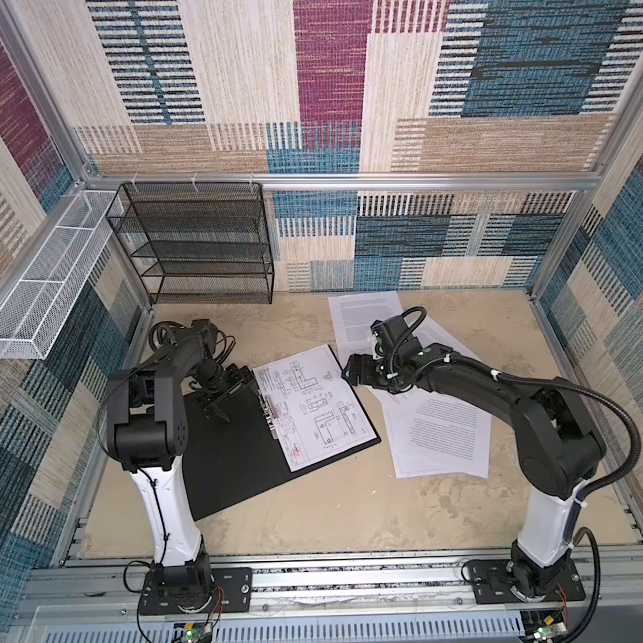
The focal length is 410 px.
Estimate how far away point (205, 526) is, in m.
0.827
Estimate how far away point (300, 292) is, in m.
1.263
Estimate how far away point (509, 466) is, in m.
0.895
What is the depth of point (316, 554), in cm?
81.3
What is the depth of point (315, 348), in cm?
110.7
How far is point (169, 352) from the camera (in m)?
0.654
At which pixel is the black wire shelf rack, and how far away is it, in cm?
(189, 243), 113.1 cm
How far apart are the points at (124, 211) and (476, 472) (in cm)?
99.0
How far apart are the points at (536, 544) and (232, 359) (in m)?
0.779
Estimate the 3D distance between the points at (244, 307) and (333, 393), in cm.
39.7
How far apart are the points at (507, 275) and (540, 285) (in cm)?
10.4
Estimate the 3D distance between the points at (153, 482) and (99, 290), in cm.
64.9
